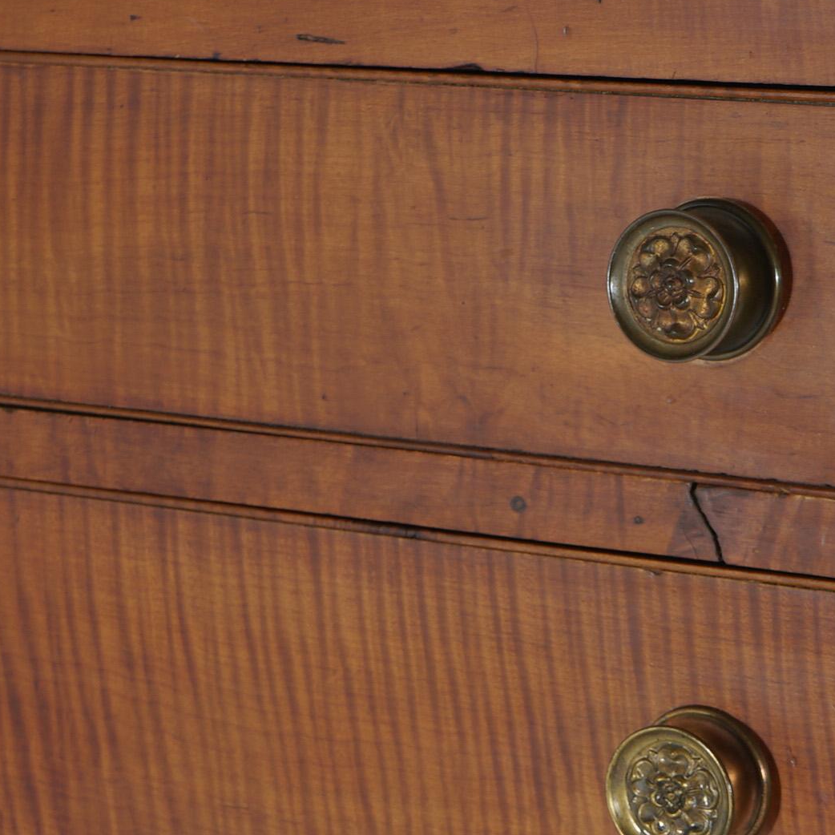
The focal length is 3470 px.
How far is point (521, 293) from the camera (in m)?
0.925
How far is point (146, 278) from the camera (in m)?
0.978
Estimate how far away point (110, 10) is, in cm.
96.9
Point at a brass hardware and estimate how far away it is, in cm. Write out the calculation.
Location: (697, 280)
Edges: (607, 298), (784, 263)
Apparent span = √((784 - 607)² + (298 - 263)²) = 180 px
Physical span ≈ 4.6 cm
Distance = focal length × physical span / apparent span = 3470 × 4.6 / 180 = 88.7 cm
